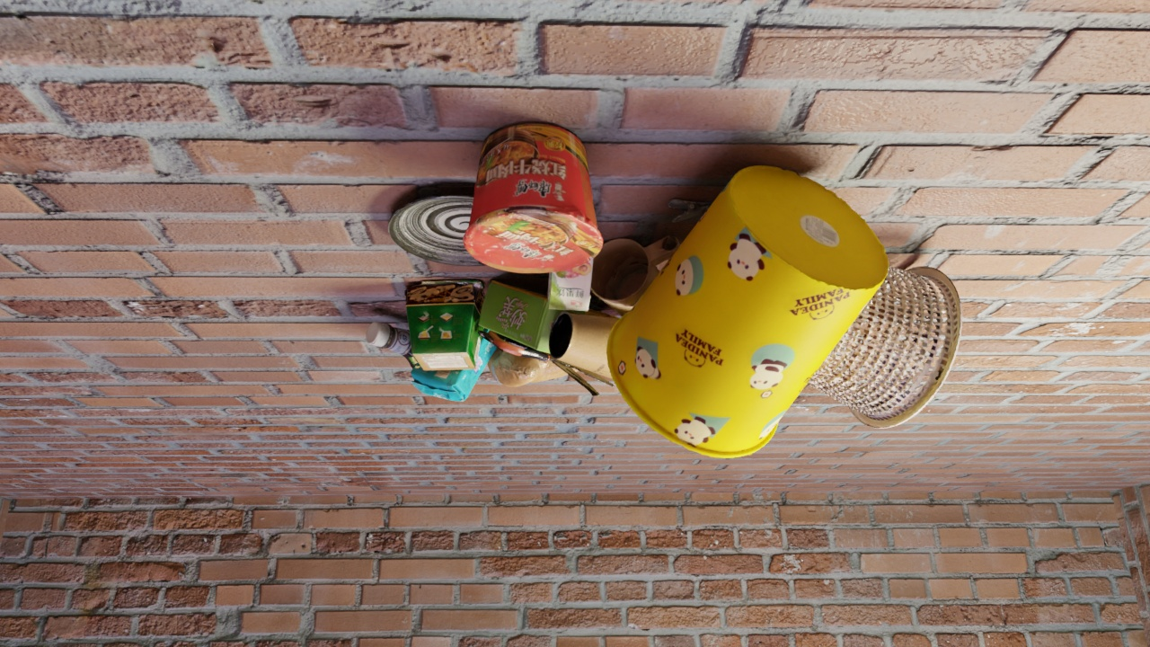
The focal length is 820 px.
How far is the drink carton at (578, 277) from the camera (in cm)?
98.9
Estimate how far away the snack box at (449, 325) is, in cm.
119.0
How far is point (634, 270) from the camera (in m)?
1.02
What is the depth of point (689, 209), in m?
0.94
